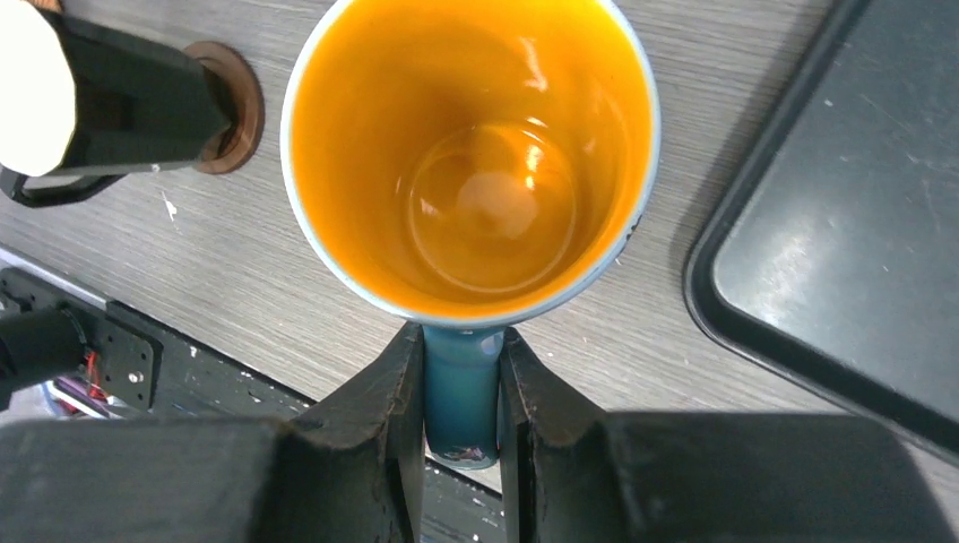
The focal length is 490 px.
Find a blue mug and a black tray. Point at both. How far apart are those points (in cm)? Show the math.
Blue mug: at (471, 125), depth ≈ 15.7 cm
Black tray: at (823, 263), depth ≈ 24.1 cm
Difference in the image plane ≈ 18.0 cm
Depth difference = 24.1 − 15.7 = 8.4 cm
Straight-line distance = √(difference in the image plane² + depth difference²) = √(18.0² + 8.4²) = 19.9 cm
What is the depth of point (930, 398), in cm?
23.6
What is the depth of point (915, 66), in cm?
21.5
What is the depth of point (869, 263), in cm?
23.4
